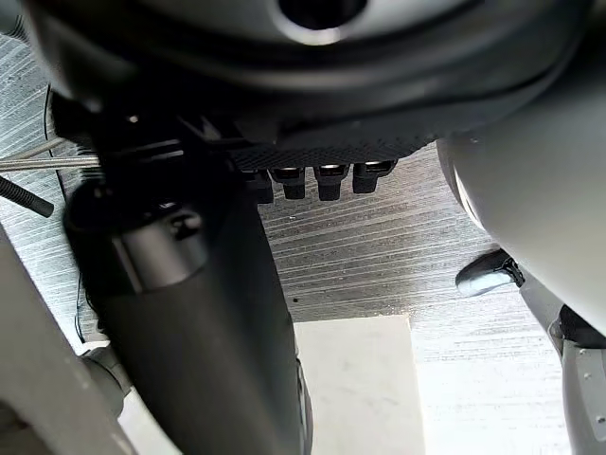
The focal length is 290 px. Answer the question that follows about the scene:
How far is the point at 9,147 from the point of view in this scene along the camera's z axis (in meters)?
0.695

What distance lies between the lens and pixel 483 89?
5.0 cm

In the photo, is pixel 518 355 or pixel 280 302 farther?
pixel 518 355

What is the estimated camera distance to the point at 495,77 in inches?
1.89

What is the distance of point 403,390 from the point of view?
0.488m

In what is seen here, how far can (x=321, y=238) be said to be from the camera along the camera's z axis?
608 mm

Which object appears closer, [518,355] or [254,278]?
[254,278]

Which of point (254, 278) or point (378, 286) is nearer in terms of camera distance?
point (254, 278)

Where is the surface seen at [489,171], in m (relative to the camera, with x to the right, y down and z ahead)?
(0.052, -0.018, 0.083)

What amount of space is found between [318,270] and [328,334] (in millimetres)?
153

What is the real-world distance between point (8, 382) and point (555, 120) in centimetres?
13.5

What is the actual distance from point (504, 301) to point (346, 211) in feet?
1.270

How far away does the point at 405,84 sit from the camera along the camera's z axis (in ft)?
0.157

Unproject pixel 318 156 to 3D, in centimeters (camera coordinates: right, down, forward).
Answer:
(0.2, -1.9, 7.2)

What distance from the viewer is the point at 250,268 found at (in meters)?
0.063

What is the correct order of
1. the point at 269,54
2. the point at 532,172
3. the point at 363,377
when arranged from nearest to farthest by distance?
the point at 269,54 → the point at 532,172 → the point at 363,377

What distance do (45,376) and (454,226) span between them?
0.598 m

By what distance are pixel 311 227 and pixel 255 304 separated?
53.9cm

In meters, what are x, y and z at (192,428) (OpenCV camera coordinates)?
(-0.025, 0.041, 0.060)

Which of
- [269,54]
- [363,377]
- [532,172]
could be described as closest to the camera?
[269,54]

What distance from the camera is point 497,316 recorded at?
2.028ft

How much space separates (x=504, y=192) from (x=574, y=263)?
2.7cm

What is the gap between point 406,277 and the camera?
0.608 metres
